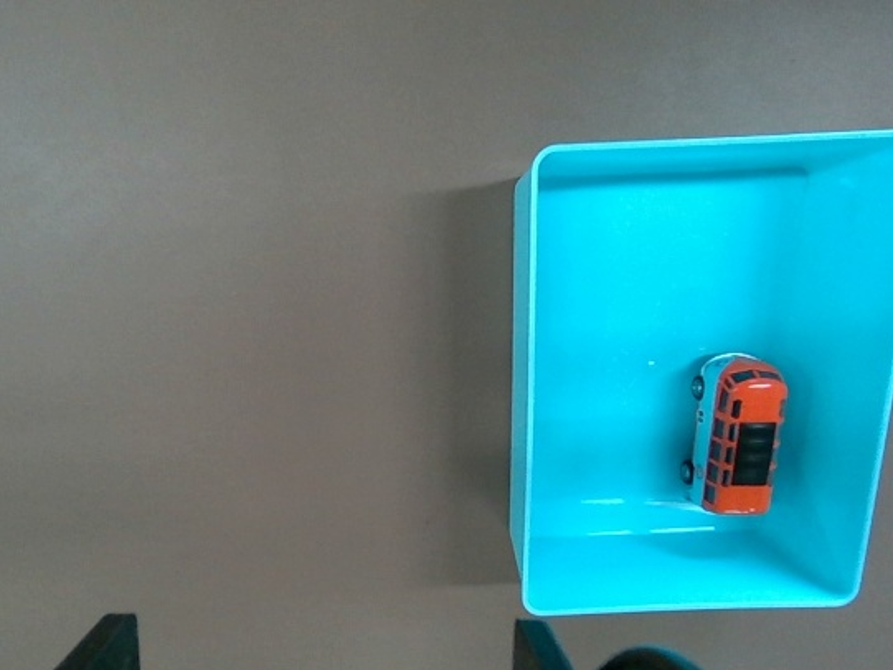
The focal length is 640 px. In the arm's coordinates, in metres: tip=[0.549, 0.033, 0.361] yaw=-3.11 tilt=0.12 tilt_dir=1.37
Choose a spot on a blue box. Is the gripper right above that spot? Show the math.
Blue box: at (664, 254)
Going straight down, the gripper lands at: (367, 370)
Gap right in the picture ≈ 0.230 m
Gap up in the picture ≈ 0.089 m
Picture right, in the arm's axes = (cos(yaw), sin(yaw)) = (cos(-3.11), sin(-3.11)) = (-1.000, -0.032)
Picture up, in the arm's axes = (-sin(yaw), cos(yaw)) = (0.032, -1.000)
Move = gap right * picture right + gap up * picture up = 0.230 * (-1.000, -0.032) + 0.089 * (0.032, -1.000) = (-0.227, -0.096) m
Goal = tip + move = (0.549, 0.033) + (-0.227, -0.096) = (0.322, -0.063) m
Distance to move = sqrt((-0.227)^2 + (-0.096)^2) = 0.246 m
Lined up (within 0.02 m)? 0.246 >= 0.02, so no
